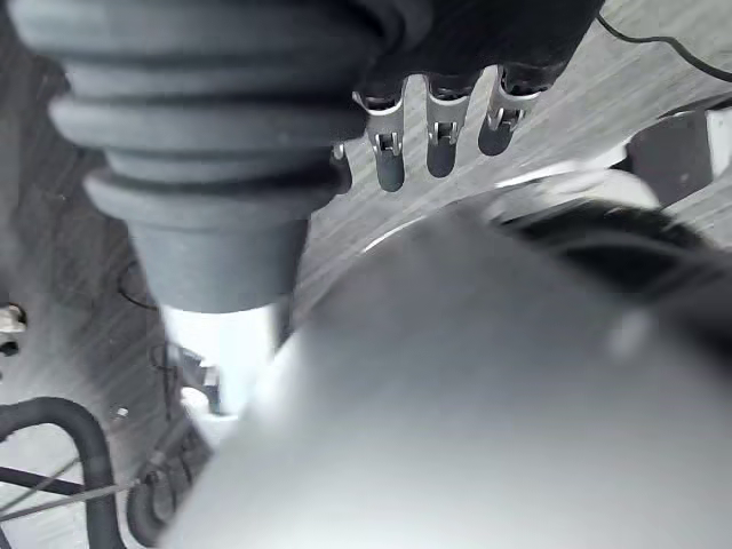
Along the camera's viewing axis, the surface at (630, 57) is 545 mm out.
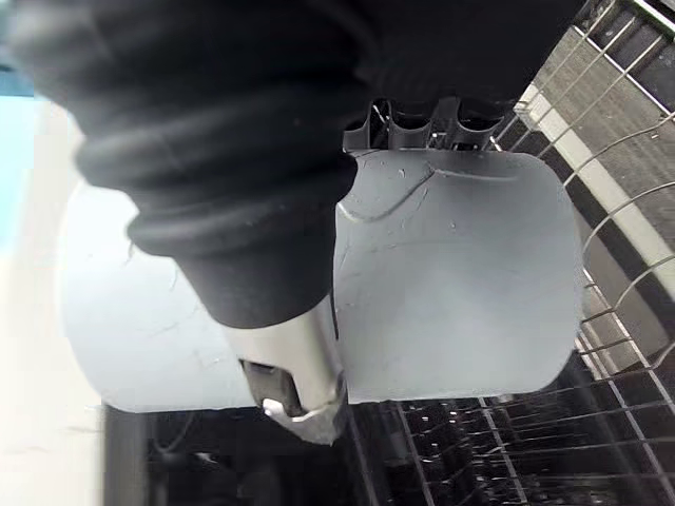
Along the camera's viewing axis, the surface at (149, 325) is 94 mm out.
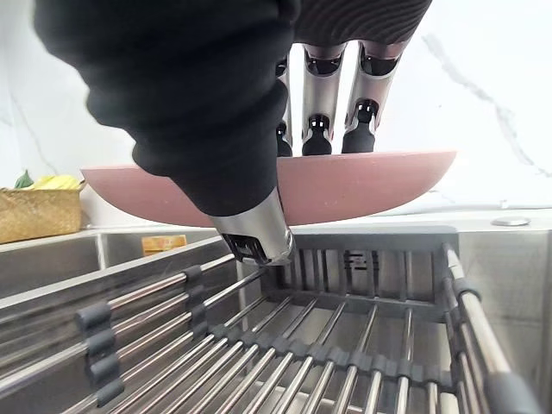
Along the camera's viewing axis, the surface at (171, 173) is 62 mm out.
